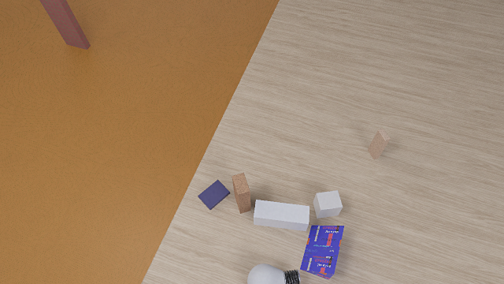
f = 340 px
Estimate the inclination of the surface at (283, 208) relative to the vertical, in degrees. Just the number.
90
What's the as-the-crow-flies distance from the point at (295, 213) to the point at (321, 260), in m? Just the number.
0.089
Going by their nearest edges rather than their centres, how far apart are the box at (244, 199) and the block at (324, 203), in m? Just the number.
0.122
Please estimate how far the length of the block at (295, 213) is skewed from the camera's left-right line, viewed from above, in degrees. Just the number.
8
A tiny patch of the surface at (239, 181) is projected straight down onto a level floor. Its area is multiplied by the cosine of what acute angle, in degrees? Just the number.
0
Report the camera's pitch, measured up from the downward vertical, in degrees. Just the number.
32
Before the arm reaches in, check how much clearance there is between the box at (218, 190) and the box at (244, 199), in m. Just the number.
0.012
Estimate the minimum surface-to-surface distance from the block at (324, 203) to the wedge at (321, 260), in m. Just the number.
0.016
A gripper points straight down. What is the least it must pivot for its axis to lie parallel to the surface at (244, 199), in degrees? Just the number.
0
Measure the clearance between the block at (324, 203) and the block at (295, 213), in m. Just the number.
0.017
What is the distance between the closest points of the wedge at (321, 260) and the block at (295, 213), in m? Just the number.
0.007
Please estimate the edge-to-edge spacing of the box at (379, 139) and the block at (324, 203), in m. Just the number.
0.129
